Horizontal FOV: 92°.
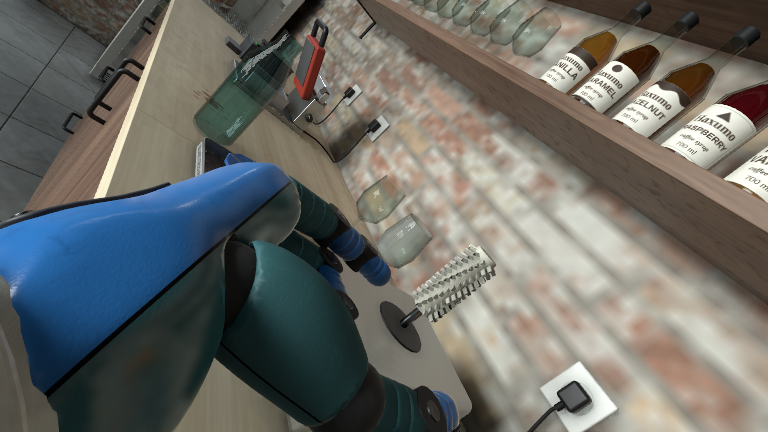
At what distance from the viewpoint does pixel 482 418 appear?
2.240 ft

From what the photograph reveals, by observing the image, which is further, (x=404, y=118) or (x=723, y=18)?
(x=404, y=118)

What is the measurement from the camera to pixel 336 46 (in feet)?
6.281

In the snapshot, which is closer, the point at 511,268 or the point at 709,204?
the point at 709,204

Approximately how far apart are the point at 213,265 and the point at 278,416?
37.7 centimetres

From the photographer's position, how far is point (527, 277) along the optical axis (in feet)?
2.465

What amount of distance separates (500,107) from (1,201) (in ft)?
5.472

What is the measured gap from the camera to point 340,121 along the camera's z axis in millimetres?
1525

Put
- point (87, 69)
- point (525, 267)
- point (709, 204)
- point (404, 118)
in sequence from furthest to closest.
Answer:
point (87, 69)
point (404, 118)
point (525, 267)
point (709, 204)

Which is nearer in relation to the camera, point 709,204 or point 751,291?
point 709,204

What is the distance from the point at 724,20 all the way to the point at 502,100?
0.400m

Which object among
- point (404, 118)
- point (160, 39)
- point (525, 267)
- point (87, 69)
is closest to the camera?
point (525, 267)

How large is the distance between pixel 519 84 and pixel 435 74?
61.7 centimetres

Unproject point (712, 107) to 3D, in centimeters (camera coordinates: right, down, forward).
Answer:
(48.8, -16.1, 55.4)

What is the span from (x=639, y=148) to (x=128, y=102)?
936mm

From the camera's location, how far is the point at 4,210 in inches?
50.06

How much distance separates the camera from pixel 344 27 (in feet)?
6.450

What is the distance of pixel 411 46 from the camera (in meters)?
1.411

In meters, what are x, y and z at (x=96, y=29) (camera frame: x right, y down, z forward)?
(-1.960, -1.271, 2.539)

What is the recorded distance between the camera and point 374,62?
1.579 metres

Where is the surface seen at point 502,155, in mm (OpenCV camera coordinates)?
(297, -151, 932)

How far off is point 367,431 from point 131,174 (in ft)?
1.645

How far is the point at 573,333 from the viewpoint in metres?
0.655
